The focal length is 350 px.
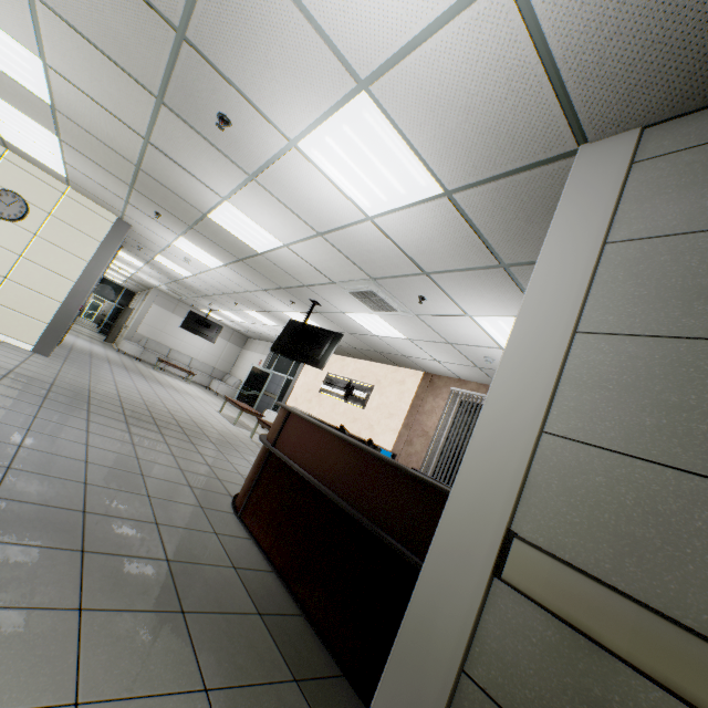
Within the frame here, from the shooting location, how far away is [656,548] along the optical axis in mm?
1129

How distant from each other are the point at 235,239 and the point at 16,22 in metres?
3.13

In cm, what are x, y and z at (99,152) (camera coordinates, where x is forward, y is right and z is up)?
(500, -360, 285)

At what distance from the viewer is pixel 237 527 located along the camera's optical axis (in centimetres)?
336

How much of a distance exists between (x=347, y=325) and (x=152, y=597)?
6.42 meters

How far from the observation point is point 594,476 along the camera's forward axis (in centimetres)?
133

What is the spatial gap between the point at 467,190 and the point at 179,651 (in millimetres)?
3348

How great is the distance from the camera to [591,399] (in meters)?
1.45

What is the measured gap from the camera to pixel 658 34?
4.86 feet

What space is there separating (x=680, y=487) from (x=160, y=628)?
2329 millimetres

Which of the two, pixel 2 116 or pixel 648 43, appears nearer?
pixel 648 43

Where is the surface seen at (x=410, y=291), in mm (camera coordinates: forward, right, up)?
(4867, 783, 859)

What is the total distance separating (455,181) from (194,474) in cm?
419

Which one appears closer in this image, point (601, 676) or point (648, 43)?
point (601, 676)

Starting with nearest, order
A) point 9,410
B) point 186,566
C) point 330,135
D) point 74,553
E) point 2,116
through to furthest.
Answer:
1. point 74,553
2. point 186,566
3. point 330,135
4. point 9,410
5. point 2,116

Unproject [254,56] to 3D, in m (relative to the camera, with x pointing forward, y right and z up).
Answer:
(2.43, -0.68, 2.04)

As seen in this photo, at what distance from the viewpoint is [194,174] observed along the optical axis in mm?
4391

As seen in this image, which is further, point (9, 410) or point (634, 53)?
point (9, 410)

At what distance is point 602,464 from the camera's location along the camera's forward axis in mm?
1328

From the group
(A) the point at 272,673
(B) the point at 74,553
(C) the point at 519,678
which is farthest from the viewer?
(B) the point at 74,553

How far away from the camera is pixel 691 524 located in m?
1.10

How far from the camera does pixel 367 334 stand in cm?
802

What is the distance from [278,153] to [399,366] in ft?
23.1
